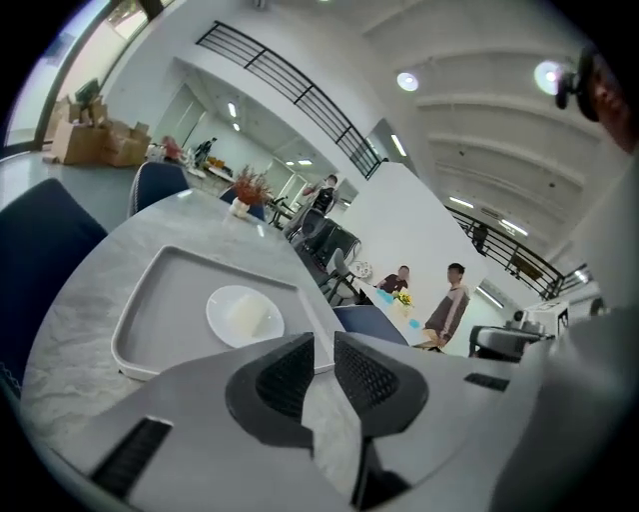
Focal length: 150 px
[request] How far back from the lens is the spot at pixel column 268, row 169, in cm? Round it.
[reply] Around 652 cm.
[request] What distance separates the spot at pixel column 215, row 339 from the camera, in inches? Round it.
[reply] 8 in or so.
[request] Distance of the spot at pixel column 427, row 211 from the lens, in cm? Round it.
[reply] Its depth is about 276 cm.
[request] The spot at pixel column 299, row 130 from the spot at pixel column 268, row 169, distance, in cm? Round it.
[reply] Just about 430 cm.
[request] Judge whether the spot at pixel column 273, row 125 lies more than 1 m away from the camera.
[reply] yes
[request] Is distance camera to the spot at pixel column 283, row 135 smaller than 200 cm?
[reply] no
